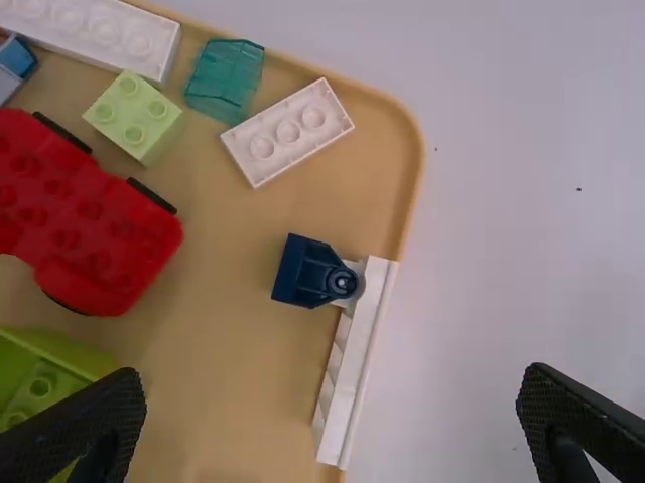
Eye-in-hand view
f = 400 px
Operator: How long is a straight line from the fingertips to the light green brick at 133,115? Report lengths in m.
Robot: 0.157
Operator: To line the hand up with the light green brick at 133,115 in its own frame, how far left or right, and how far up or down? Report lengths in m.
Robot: 0.092 to the left, then 0.047 up
